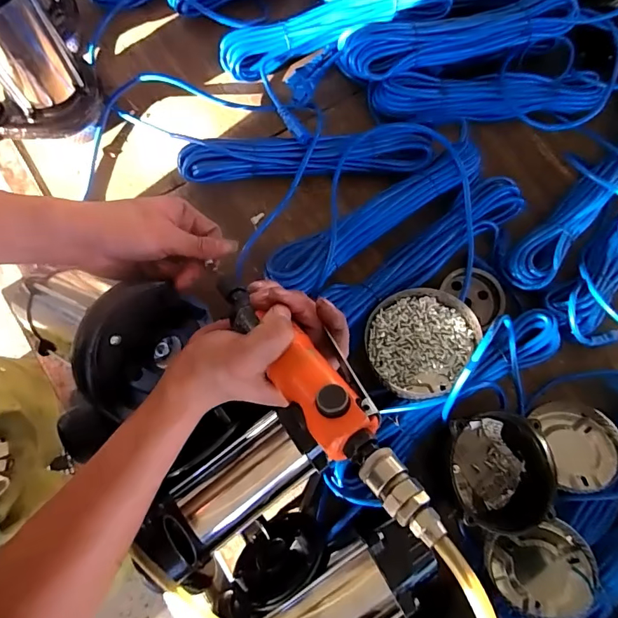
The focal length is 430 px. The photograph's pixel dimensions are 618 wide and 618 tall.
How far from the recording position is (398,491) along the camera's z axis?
0.221m

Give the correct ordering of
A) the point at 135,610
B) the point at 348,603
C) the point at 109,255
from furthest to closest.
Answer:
the point at 135,610 > the point at 348,603 > the point at 109,255

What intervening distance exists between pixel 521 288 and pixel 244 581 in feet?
1.647

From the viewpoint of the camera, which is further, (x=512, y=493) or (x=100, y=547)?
(x=512, y=493)

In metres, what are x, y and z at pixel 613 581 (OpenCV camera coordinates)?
(0.352, 0.315, 0.497)

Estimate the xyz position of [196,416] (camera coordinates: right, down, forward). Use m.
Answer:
(-0.081, 0.078, 0.312)

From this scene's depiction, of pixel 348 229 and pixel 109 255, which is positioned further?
pixel 348 229

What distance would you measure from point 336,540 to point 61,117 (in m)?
0.618

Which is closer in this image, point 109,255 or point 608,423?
point 109,255

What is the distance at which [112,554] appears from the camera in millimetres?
299

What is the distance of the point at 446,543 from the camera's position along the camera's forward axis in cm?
21.0

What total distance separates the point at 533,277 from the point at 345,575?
1.416 feet

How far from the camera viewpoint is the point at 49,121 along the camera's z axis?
21.80 inches

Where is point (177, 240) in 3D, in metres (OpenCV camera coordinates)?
(-0.113, -0.059, 0.369)

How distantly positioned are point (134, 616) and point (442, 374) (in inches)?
48.74

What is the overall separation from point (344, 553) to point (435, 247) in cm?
38.6

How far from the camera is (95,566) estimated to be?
290mm

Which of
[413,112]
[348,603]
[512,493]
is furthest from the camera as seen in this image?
[413,112]

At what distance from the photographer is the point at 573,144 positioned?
2.193 ft

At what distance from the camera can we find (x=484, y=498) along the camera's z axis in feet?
1.697

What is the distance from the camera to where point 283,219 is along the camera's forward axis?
621 millimetres

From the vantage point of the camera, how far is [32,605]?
27.1 cm

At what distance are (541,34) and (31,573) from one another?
86.4 centimetres
